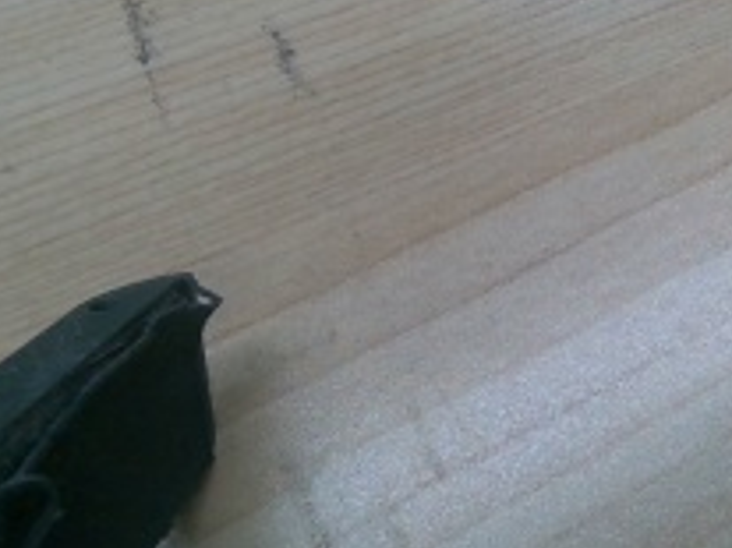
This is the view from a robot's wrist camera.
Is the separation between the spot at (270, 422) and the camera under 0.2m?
Yes
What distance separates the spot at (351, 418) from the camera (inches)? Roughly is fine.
Roughly 4in from the viewpoint.
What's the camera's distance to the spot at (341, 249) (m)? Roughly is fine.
It's roughly 0.11m from the lens.
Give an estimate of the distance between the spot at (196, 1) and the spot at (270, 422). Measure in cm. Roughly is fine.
~8cm
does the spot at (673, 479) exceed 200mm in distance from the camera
No
